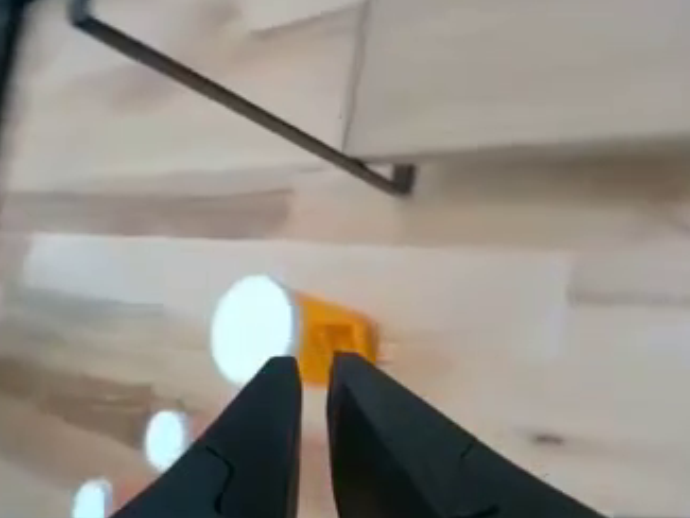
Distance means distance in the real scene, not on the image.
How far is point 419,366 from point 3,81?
0.546m

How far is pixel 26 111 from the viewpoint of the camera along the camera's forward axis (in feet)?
1.953

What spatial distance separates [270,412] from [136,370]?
361mm

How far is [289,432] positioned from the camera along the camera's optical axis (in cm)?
7.8

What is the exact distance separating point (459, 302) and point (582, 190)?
6.6 cm

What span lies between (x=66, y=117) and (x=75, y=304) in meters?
0.169

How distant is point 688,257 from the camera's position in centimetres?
25.6

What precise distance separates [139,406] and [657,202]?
0.299 metres

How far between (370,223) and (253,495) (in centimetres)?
28.1

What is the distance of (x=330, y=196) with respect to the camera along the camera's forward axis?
358 mm

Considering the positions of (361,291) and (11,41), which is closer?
(361,291)

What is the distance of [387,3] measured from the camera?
0.989ft

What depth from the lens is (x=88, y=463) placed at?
1.404 feet

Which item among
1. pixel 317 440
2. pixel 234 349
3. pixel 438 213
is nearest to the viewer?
pixel 317 440

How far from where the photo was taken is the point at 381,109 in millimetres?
288

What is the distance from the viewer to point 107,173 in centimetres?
48.9

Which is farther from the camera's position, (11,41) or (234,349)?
(11,41)

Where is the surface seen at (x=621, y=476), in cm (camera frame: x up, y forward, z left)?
(-7.5, 25.2, -9.4)

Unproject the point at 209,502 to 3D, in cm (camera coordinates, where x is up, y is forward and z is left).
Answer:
(-2.2, 6.0, 1.2)

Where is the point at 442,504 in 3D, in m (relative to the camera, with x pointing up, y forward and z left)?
(-0.022, 0.062, -0.008)

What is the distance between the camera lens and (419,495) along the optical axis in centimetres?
6.4

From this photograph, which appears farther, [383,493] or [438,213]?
[438,213]

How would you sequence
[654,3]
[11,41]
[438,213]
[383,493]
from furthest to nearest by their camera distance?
[11,41]
[438,213]
[654,3]
[383,493]
